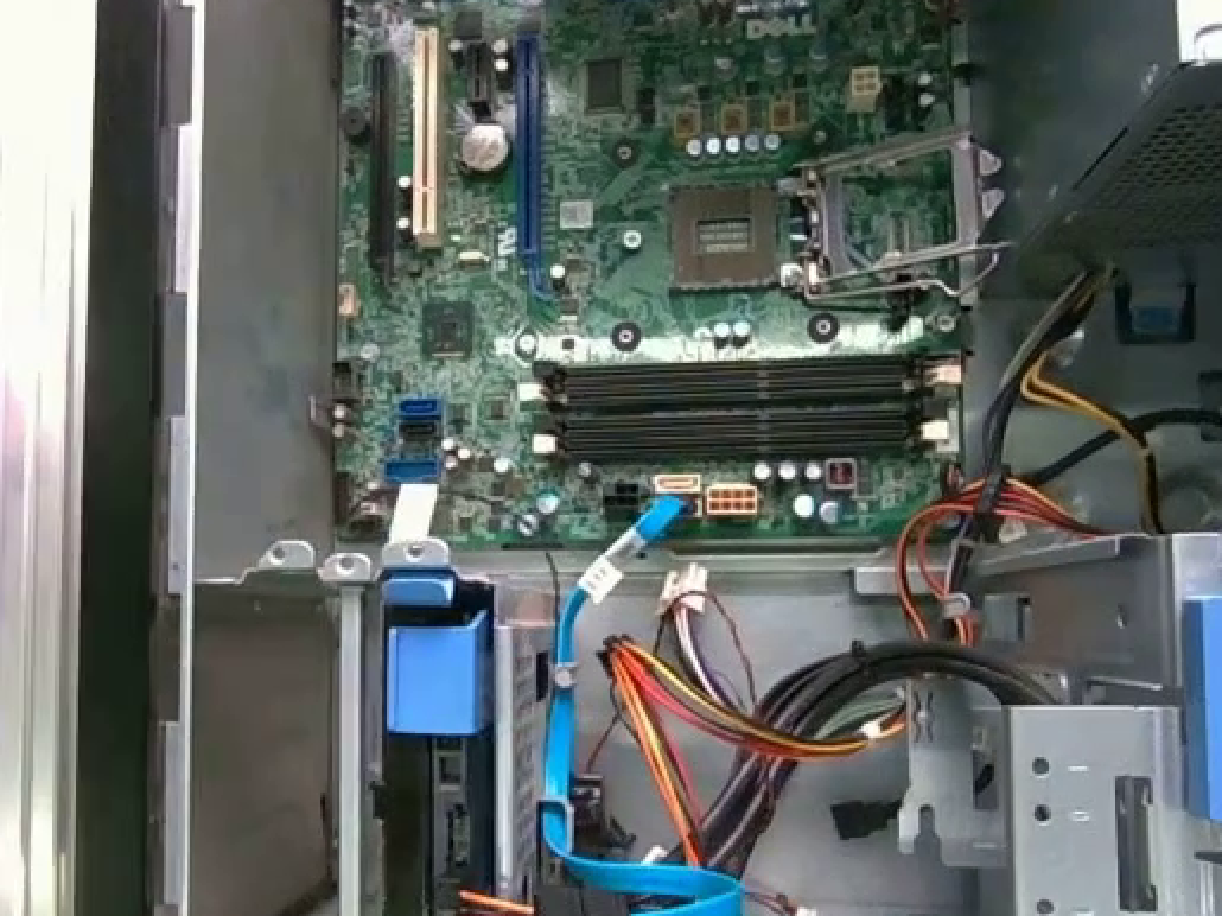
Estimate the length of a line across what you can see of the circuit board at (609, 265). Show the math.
True span ≈ 23.9 cm
Opposite edges: (342, 265), (959, 265)
Span in pixels = 959 - 342 = 617 px
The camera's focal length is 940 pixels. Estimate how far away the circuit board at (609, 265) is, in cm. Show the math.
Distance from the camera = focal length · true span / span in pixels = 940 · 23.9 / 617 = 36.4 cm
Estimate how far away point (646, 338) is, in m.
0.369
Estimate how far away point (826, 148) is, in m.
0.359
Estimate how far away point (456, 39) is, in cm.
38.5
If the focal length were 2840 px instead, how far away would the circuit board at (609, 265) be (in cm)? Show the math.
Distance from the camera = focal length · true span / span in pixels = 2840 · 23.9 / 617 = 110.0 cm
